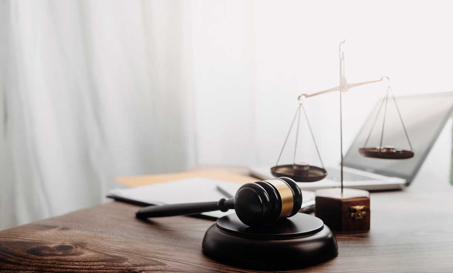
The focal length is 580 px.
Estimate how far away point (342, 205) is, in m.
0.525
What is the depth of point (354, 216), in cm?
52.8
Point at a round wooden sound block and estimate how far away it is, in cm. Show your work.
Position in the image: (270, 243)
Endpoints: (202, 244), (335, 243)
Span in the image = √((335 - 202)² + (244 - 243)²) = 133 px
Physical span ≈ 10.4 cm
Distance from the camera = focal length · physical span / span in the image = 580 · 10.4 / 133 = 45.4 cm
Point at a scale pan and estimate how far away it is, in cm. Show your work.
Position in the image: (299, 172)
Endpoints: (270, 170), (326, 174)
Span in the image = √((326 - 270)² + (174 - 170)²) = 56 px
Physical span ≈ 5.1 cm
Distance from the camera = focal length · physical span / span in the image = 580 · 5.1 / 56 = 52.8 cm
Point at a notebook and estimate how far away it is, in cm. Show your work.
Position in the image: (188, 193)
Endpoints: (108, 193), (313, 195)
Span in the image = √((313 - 108)² + (195 - 193)²) = 205 px
Physical span ≈ 23.9 cm
Distance from the camera = focal length · physical span / span in the image = 580 · 23.9 / 205 = 67.6 cm
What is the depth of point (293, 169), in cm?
53.6
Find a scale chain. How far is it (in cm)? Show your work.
Position in the image: (312, 135)
Endpoints: (301, 103), (324, 168)
Span in the image = √((324 - 301)² + (168 - 103)²) = 69 px
Physical span ≈ 6.6 cm
Distance from the camera = focal length · physical span / span in the image = 580 · 6.6 / 69 = 55.5 cm
